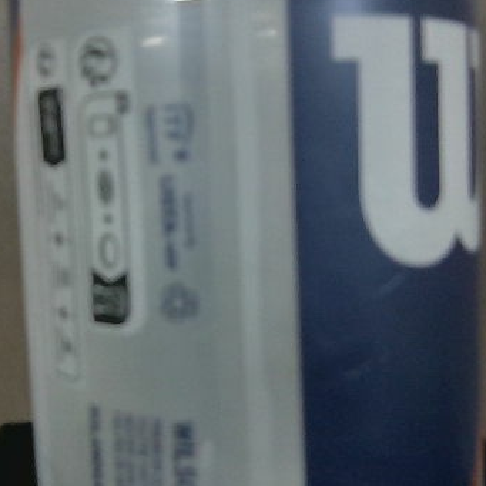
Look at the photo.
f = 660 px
Query: what is distance of the can to the camera
Use inches. Roughly is fine.
Result: 3 in
Query: Please tell me how far I should go up or down in the gripper's frame to center on the can. Use inches. Roughly is fine.
Result: 3 in up
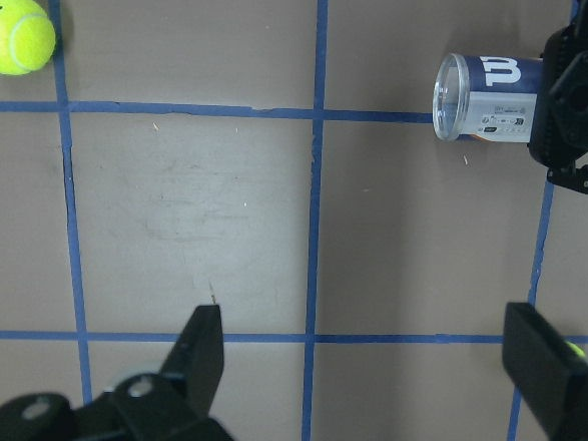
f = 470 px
Query: what is distance of the can to the camera
Use inches. Roughly is fine.
Result: 15 in
Query: Please tell me how far I should go up or down in the gripper's frame to center on the can. Use inches. Roughly is fine.
Result: 3 in up
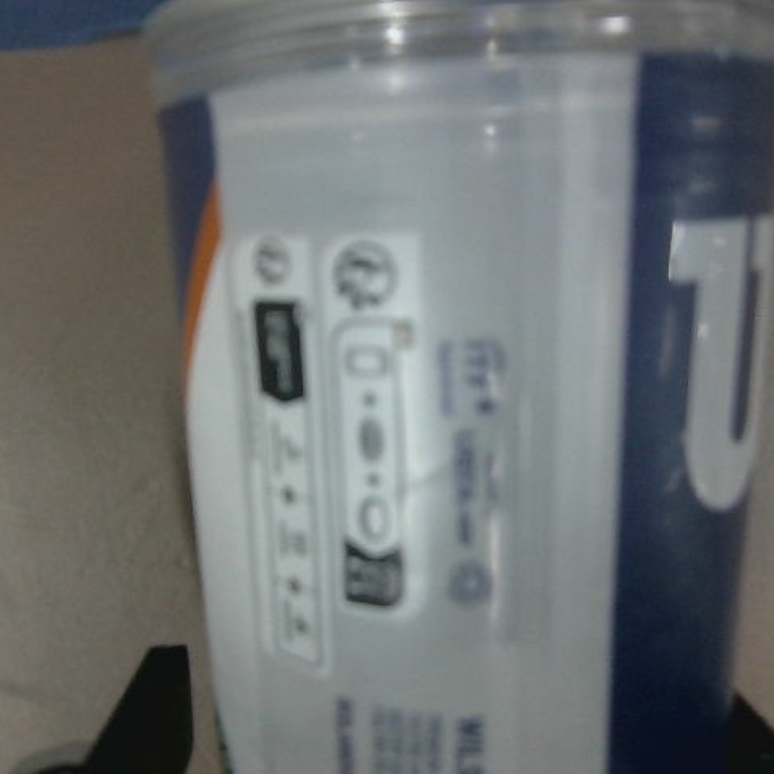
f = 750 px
Query: Please tell me how far I should go up or down in the gripper's frame to center on the can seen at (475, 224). Use inches. Roughly is fine.
Result: 3 in up
